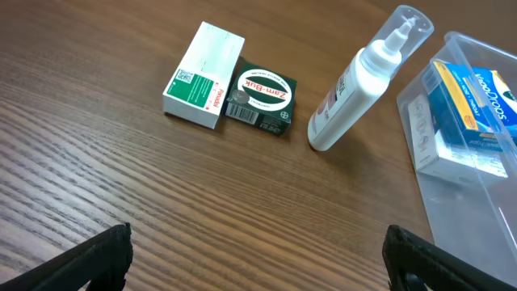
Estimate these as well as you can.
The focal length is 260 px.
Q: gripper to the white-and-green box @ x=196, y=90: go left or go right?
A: left
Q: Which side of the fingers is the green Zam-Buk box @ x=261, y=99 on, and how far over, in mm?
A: right by 3
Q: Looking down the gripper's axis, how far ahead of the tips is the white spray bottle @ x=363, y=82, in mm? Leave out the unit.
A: 130
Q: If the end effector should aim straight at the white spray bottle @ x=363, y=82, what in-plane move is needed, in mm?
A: right by 81 and up by 28
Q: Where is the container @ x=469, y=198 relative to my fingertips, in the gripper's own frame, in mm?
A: right by 184, down by 68 and forward by 112
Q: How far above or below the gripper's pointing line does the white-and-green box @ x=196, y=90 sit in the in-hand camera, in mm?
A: up by 14
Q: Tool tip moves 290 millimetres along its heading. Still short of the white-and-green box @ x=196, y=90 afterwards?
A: No
